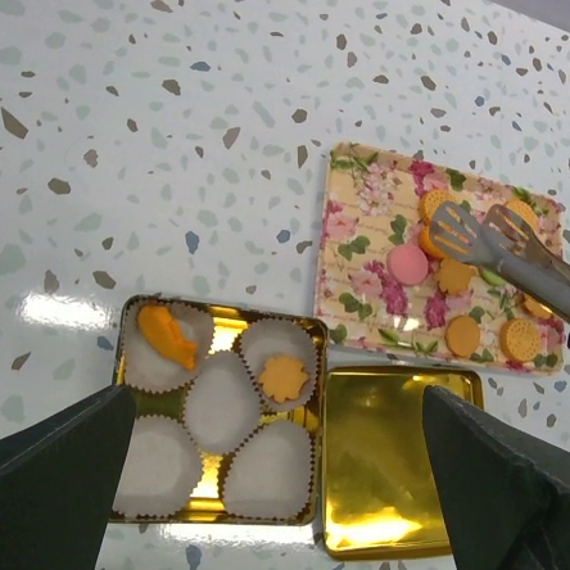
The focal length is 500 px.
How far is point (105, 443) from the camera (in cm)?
12.6
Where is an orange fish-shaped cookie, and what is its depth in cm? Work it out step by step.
Pixel: (159, 328)
Endpoints: (143, 307), (191, 368)
Size in the image = sqrt((191 - 143)^2 + (368 - 307)^2) = 78 px
Real size ≈ 6.4 cm
Depth = focal length * real size / size in the image = 500 * 6.4 / 78 = 41.0 cm
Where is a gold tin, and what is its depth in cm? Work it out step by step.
Pixel: (381, 506)
Endpoints: (398, 558), (404, 368)
Size in the image = sqrt((404 - 398)^2 + (558 - 368)^2) = 190 px
Real size ≈ 17.7 cm
Depth = focal length * real size / size in the image = 500 * 17.7 / 190 = 46.6 cm
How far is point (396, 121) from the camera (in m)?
0.558
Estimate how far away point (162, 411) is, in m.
0.403
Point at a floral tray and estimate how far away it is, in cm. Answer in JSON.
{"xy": [370, 313], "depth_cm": 50.1}
